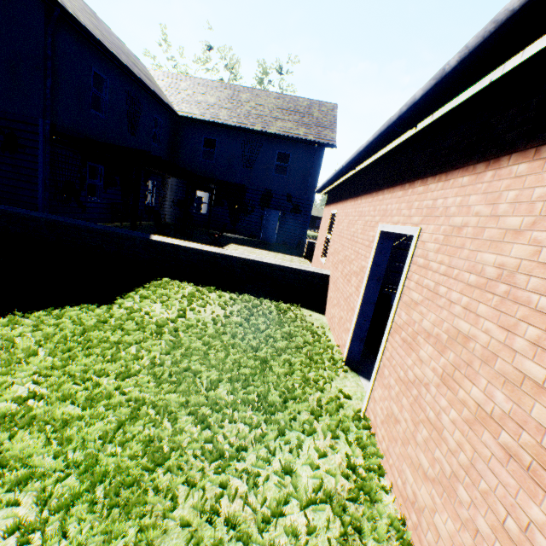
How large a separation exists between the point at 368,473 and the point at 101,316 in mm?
4000

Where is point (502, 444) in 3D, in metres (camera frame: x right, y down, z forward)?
(1.19, 0.89, 1.42)

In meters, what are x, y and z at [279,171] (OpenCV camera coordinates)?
(0.68, -10.72, 28.94)

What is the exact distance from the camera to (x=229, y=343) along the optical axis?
413 cm

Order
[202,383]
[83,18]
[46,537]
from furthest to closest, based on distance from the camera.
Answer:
[83,18], [202,383], [46,537]

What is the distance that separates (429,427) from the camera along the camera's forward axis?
2006 millimetres

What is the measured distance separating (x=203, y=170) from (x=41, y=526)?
63.3 feet

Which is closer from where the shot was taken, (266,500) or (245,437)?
(266,500)

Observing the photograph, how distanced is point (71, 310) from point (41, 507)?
3.11m

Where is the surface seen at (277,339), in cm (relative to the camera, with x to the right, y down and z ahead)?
(8, 111, 453)

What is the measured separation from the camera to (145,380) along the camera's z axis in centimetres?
293

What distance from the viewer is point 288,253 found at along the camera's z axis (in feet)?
49.7

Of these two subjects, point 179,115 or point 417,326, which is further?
point 179,115

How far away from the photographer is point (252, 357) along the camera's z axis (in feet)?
12.4

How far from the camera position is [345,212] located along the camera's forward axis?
6555mm

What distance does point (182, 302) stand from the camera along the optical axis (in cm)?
529

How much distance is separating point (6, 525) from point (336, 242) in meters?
6.54

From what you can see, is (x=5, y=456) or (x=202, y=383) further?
(x=202, y=383)

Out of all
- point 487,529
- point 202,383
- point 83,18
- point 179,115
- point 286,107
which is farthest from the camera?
point 286,107

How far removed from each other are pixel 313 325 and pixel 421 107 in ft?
13.3

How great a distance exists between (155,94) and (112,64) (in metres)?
2.98

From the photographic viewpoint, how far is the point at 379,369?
303cm

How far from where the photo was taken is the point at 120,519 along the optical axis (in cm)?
166
